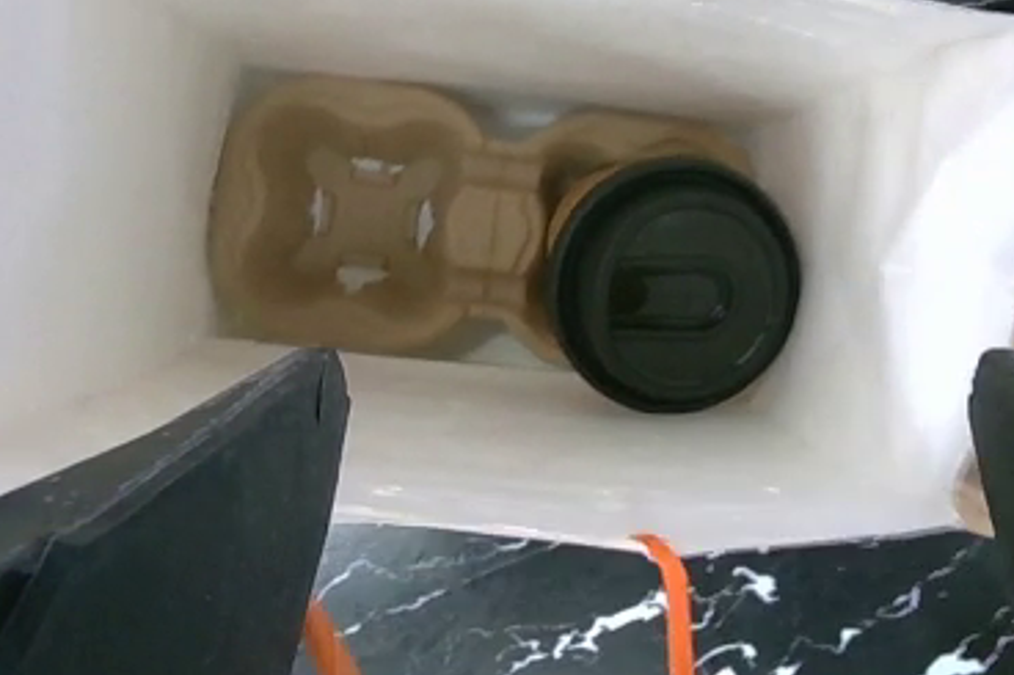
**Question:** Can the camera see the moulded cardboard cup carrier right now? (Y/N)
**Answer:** Y

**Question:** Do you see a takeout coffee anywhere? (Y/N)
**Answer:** Y

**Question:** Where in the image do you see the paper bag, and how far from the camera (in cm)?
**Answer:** <81, 106>, 24.6 cm

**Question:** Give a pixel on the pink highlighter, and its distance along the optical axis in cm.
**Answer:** Not in this picture

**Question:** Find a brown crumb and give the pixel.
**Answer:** Brown crumb not found

